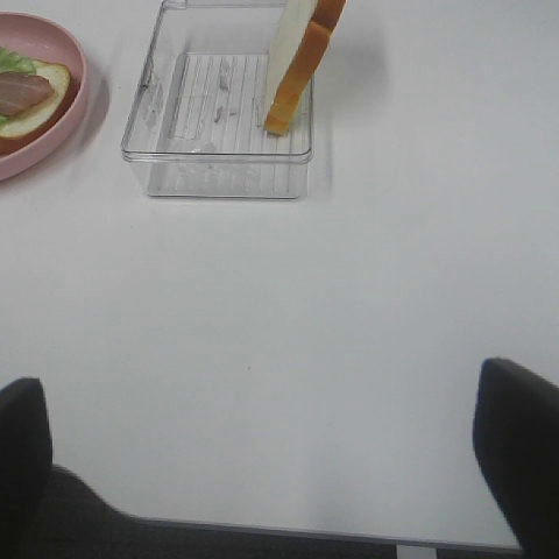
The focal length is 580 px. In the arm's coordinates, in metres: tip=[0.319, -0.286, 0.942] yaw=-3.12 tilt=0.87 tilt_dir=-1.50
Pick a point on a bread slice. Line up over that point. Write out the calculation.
Bread slice: at (306, 23)
Spot straight below the gripper: (265, 513)
Error right in the picture ≈ 0.034 m
Error up in the picture ≈ 0.290 m
Picture right, in the arm's axes = (cos(yaw), sin(yaw)) = (cos(-3.12), sin(-3.12)) = (-1.000, -0.022)
Picture up, in the arm's axes = (-sin(yaw), cos(yaw)) = (0.022, -1.000)
Move = error right * picture right + error up * picture up = 0.034 * (-1.000, -0.022) + 0.290 * (0.022, -1.000) = (-0.028, -0.291) m
New position = tip + move = (0.319, -0.286) + (-0.028, -0.291) = (0.291, -0.577) m
Distance to move = sqrt((-0.028)^2 + (-0.291)^2) = 0.292 m
Lined up to begin with (within 0.02 m)? 0.292 >= 0.02, so no
